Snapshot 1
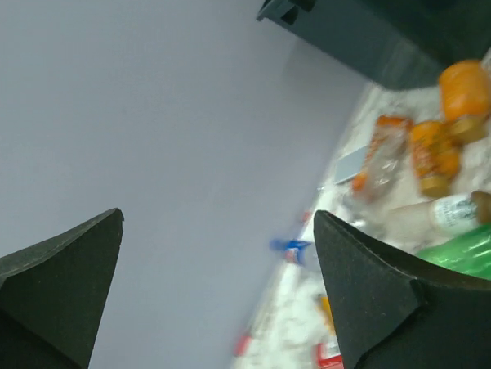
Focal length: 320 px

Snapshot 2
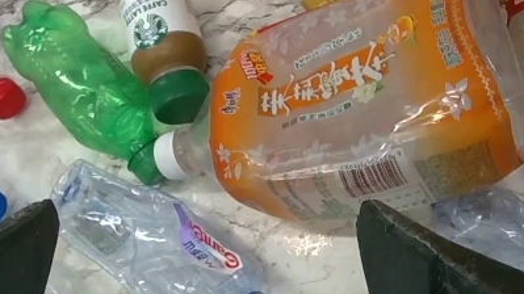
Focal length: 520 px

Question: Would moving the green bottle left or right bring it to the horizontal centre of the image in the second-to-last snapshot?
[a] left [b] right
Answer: a

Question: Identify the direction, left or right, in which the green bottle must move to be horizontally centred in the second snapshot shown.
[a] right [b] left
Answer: a

